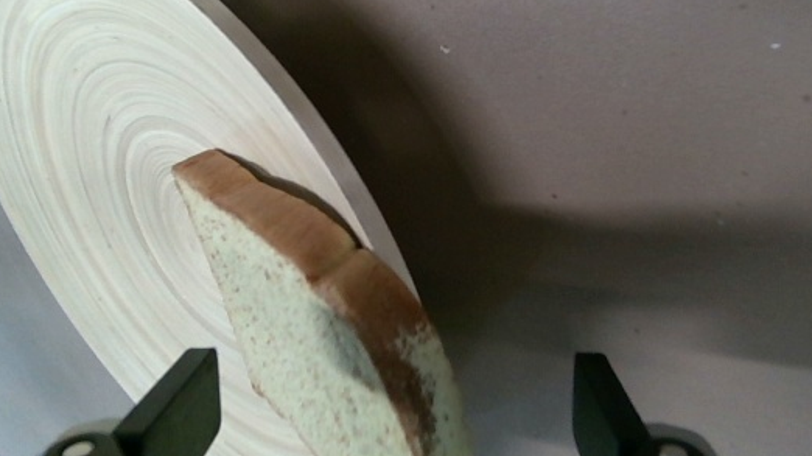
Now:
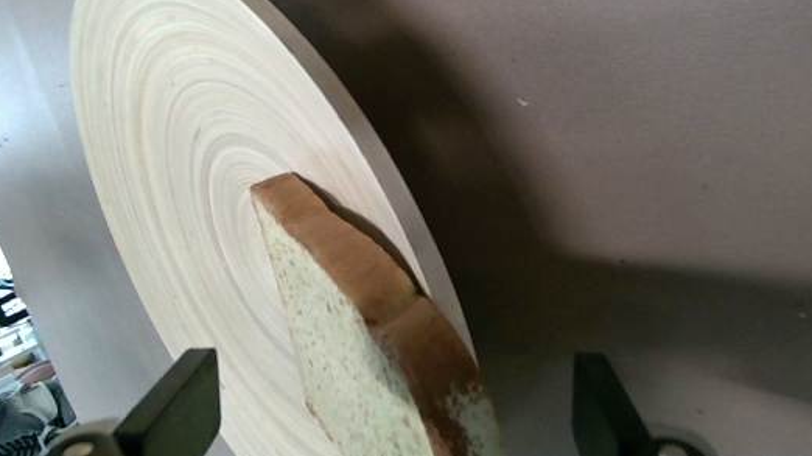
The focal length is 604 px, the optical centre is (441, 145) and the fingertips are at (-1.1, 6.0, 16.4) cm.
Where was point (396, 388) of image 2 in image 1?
[344, 340]
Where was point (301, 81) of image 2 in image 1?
[217, 45]
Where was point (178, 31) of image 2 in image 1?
[75, 10]
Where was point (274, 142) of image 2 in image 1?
[193, 119]
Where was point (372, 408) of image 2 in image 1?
[321, 368]
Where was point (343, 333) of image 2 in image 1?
[284, 298]
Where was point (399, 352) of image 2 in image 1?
[344, 301]
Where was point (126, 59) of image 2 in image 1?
[19, 47]
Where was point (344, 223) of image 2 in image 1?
[275, 190]
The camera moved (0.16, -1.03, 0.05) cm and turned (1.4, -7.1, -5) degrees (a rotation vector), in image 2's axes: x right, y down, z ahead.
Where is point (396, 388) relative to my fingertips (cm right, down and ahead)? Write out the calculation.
Same point in image 1: (344, 340)
Lens distortion: small
Corrected for the turn = (344, 340) rotated by (-1.4, 7.1, 5) degrees = (402, 348)
Parallax in y = 348 - 388 = -40 px
Pixels from centre = 348 - 145 = 203 px
Depth = (focal length * move down - pixels from centre * move ahead) / parallax = (604 * (-1.03) - 203 * 0.05) / (-40) = (-622.12 - 10.15) / (-40) = -632.27 / (-40) = 15.8 cm
Right of the camera = (x - centre x) * depth / focal length = (396 - 441) * 15.8 / 604 = -1.2 cm
Down from the camera = (y - centre y) * depth / focal length = (388 - 145) * 15.8 / 604 = 6.4 cm
Offset = (right, down, depth) - fingertips = (-1.2, 6.4, 15.8) - (-1.1, 6.0, 16.4) = (-0.1, 0.4, -0.6) cm
Between the fingers? yes
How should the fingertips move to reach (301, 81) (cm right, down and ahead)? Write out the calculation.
Same point in image 1: (217, 45)
Lens distortion: small
Corrected for the turn = (217, 45) rotated by (-1.4, 7.1, 5) degrees = (308, 48)
Parallax in y = 48 - 81 = -33 px
Pixels from centre = 48 - 145 = -97 px
Depth = (focal length * move down - pixels from centre * move ahead) / parallax = (604 * (-1.03) - (-97) * 0.05) / (-33) = (-622.12 - (-4.85)) / (-33) = -617.27 / (-33) = 18.7 cm
Right of the camera = (x - centre x) * depth / focal length = (301 - 441) * 18.7 / 604 = -4.3 cm
Down from the camera = (y - centre y) * depth / focal length = (81 - 145) * 18.7 / 604 = -2.0 cm
Offset = (right, down, depth) - fingertips = (-4.3, -2.0, 18.7) - (-1.1, 6.0, 16.4) = (-3.2, -8.0, 2.3) cm
Between the fingers? no
